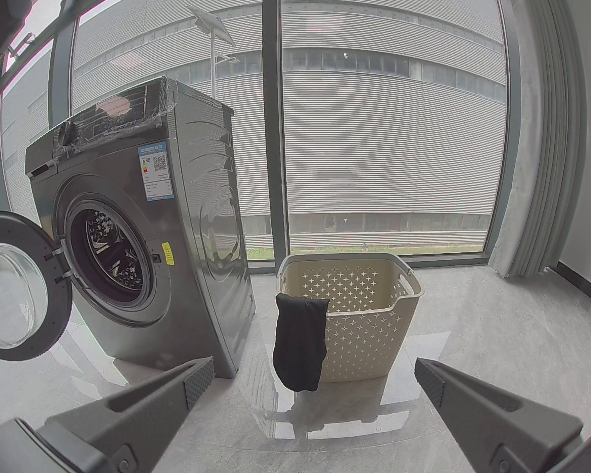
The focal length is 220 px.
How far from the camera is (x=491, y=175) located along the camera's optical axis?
1070mm

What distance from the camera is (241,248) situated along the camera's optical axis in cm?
78.7

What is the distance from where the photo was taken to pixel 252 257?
1.282 m

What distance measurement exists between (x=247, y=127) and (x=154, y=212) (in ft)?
2.533

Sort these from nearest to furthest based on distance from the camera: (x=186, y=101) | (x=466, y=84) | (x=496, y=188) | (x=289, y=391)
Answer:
(x=186, y=101) → (x=289, y=391) → (x=466, y=84) → (x=496, y=188)

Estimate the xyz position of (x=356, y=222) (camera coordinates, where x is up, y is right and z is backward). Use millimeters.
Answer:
(81, 355, -1226)

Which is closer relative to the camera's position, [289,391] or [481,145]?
[289,391]

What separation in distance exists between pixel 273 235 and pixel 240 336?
0.531m

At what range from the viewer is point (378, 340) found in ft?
1.685

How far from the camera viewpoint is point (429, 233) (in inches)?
48.62

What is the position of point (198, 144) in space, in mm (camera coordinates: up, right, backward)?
(216, -228, -470)

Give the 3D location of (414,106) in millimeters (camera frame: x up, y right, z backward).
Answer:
(716, 630, -974)

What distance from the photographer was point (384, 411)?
0.479 metres

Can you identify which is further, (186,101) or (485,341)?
(485,341)

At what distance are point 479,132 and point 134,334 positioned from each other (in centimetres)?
193.1

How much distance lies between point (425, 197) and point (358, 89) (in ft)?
2.352

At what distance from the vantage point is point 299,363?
0.462 meters

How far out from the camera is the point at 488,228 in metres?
1.198

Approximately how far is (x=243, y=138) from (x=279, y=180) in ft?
0.985

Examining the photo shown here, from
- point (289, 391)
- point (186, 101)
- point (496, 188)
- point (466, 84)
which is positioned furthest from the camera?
point (496, 188)

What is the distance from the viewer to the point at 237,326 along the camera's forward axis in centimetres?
69.2

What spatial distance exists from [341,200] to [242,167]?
0.559m

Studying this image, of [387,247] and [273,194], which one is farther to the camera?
[387,247]
